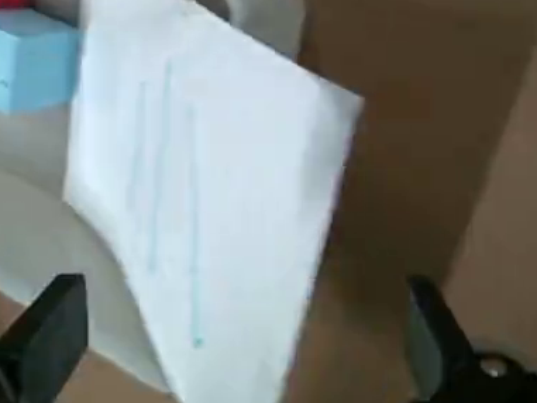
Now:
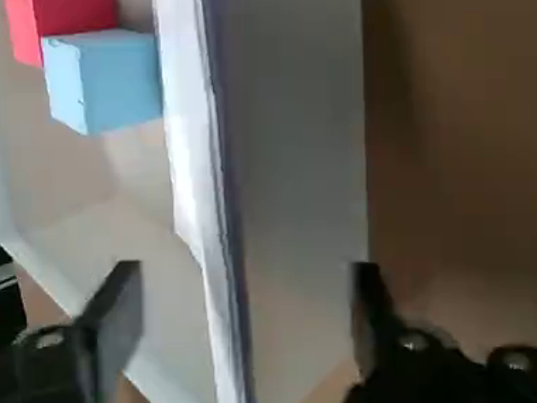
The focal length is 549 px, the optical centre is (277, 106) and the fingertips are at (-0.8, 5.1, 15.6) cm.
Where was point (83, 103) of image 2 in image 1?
[9, 86]
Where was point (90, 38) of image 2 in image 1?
[16, 23]
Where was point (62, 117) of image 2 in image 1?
out of view
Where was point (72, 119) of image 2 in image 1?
out of view
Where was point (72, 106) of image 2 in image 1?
out of view
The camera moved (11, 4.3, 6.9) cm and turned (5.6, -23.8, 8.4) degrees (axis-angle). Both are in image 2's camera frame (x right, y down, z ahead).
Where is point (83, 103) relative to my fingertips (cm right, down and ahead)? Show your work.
In image 1: (9, 86)
Lens distortion: small
With the camera's turn undone = (9, 86) rotated by (-5.6, 23.8, -8.4) degrees = (258, 159)
Shift in x = 258 - 83 = 175 px
Pixels from centre = 258 - 277 = -19 px
Depth = (focal length * move right - pixels from centre * move ahead) / shift = (549 * 11 - (-19) * 6.9) / 175 = (6039 - (-131.1)) / 175 = 6170.1 / 175 = 35.3 cm
Right of the camera = (x - centre x) * depth / focal length = (83 - 277) * 35.3 / 549 = -12.5 cm
Down from the camera = (y - centre y) * depth / focal length = (103 - 106) * 35.3 / 549 = -0.2 cm
Offset = (right, down, depth) - fingertips = (-12.5, -0.2, 35.3) - (-0.8, 5.1, 15.6) = (-11.7, -5.3, 19.7) cm
Between the fingers? no
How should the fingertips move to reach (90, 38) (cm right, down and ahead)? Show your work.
In image 1: (16, 23)
Lens distortion: small
With the camera's turn undone = (16, 23) rotated by (-5.6, 23.8, -8.4) degrees = (257, 102)
Shift in x = 257 - 90 = 167 px
Pixels from centre = 257 - 277 = -20 px
Depth = (focal length * move right - pixels from centre * move ahead) / shift = (549 * 11 - (-20) * 6.9) / 167 = (6039 - (-138)) / 167 = 6177 / 167 = 37.0 cm
Right of the camera = (x - centre x) * depth / focal length = (90 - 277) * 37.0 / 549 = -12.6 cm
Down from the camera = (y - centre y) * depth / focal length = (38 - 106) * 37.0 / 549 = -4.6 cm
Offset = (right, down, depth) - fingertips = (-12.6, -4.6, 37.0) - (-0.8, 5.1, 15.6) = (-11.8, -9.7, 21.4) cm
Between the fingers? no
